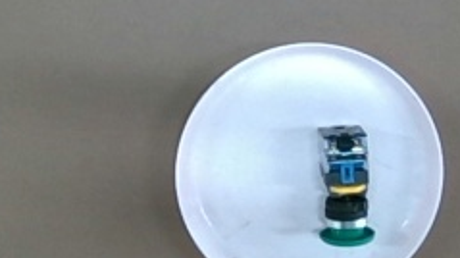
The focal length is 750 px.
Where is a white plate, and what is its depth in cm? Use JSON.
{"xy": [249, 181], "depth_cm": 53.0}
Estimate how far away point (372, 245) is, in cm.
53.2
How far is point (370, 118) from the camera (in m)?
0.525
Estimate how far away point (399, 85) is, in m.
0.511
